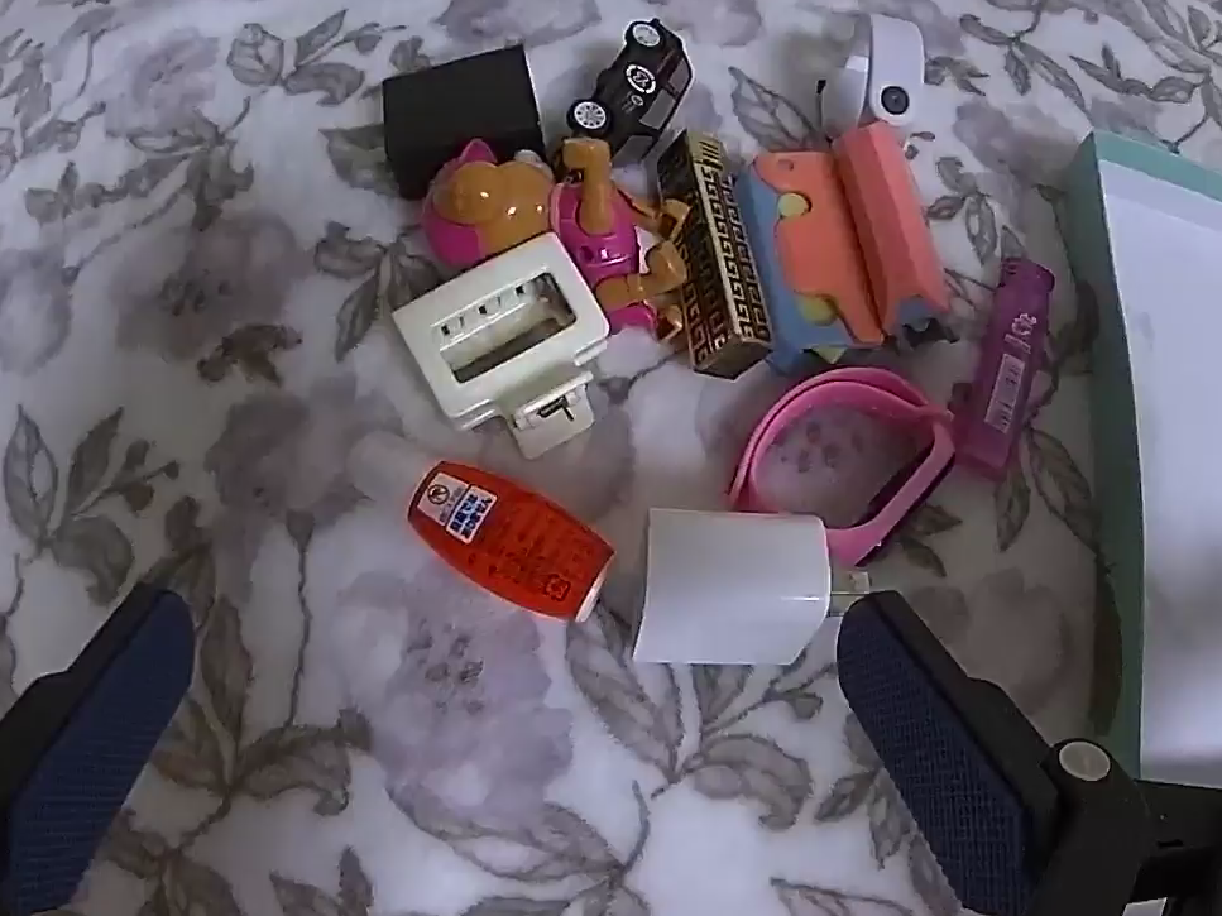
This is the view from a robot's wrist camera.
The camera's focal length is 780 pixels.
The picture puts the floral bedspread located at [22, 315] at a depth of 0.255m.
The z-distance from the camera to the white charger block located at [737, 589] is 0.157m.
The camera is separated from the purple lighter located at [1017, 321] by 0.208m.
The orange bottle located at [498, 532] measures 0.026m across.
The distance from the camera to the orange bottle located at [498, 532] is 0.188m.
